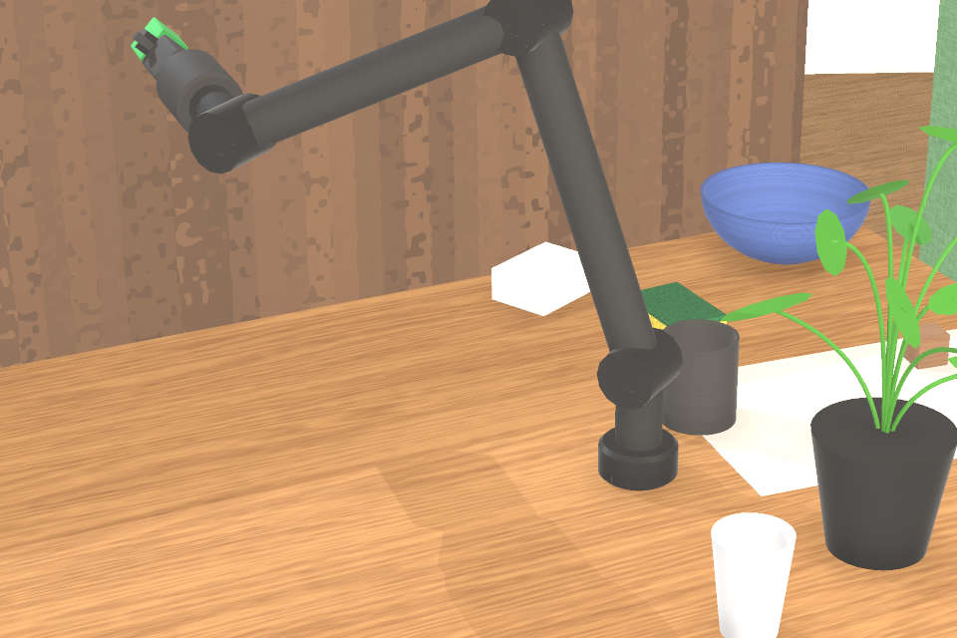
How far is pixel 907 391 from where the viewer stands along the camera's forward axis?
7.135 ft

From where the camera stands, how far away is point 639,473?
1.986 meters

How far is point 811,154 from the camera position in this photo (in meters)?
4.668

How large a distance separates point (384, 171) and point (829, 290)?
1.703 feet

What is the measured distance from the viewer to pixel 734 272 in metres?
2.453

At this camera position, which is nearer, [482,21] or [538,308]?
[482,21]

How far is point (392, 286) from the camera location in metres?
2.528

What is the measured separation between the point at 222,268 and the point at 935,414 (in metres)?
0.884

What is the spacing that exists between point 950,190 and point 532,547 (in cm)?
96.9

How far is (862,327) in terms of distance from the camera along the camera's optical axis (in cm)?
231.6

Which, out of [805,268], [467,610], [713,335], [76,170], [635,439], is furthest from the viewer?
[805,268]

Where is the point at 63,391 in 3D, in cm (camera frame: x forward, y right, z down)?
(219.8, -42.1, 7.3)

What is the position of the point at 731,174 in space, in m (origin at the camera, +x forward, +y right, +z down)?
(2.552, 0.298, -0.170)

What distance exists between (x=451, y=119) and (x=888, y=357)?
31.25 inches

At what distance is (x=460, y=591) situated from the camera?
1843 millimetres

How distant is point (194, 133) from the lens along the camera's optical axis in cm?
192.2

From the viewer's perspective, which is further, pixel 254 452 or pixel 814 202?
pixel 814 202
